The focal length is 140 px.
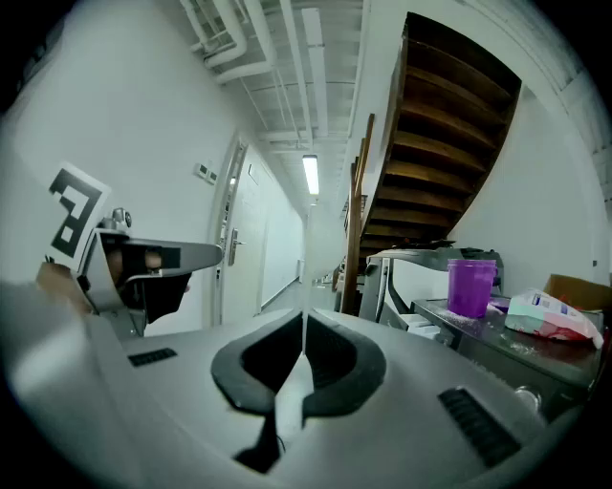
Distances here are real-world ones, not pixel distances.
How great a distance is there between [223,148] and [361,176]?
59.07 inches

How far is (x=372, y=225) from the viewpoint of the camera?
5.723 feet

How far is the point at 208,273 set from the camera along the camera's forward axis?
1.041 metres

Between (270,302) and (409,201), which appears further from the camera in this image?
(270,302)

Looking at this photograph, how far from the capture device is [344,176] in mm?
2448

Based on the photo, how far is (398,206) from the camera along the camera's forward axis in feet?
4.912

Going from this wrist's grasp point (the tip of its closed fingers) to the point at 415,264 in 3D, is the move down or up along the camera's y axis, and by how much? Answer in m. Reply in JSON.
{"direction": "down", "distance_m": 0.076}

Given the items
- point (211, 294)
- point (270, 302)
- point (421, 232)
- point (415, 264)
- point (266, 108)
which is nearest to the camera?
point (415, 264)

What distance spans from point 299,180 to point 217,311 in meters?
2.867

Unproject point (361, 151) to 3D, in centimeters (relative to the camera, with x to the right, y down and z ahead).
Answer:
(65.9, -104.3, 147.1)

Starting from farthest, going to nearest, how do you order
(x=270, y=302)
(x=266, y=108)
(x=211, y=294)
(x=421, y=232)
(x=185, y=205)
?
(x=270, y=302) → (x=421, y=232) → (x=266, y=108) → (x=211, y=294) → (x=185, y=205)

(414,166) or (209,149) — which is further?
(414,166)

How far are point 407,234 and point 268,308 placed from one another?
2.373m

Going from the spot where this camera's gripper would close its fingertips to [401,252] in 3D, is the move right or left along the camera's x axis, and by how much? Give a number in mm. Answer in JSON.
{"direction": "right", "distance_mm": 605}

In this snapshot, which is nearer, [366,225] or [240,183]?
[240,183]

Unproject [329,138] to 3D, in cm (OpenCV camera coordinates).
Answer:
(28.0, -119.4, 148.3)

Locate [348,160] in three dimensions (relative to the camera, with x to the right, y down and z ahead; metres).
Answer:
(0.627, -1.161, 1.906)

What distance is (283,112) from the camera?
4.119 feet

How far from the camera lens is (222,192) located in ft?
3.499

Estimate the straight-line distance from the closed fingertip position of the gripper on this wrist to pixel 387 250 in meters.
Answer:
1.051

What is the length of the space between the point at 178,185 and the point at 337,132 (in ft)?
6.004

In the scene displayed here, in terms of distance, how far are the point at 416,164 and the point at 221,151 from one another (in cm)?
177.4

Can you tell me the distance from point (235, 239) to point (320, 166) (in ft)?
6.588

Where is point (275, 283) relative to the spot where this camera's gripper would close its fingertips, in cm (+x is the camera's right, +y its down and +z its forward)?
(-55.7, 76.3, 253.7)

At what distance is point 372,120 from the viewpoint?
42.97 inches

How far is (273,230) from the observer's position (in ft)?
7.713

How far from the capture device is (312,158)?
1774 millimetres
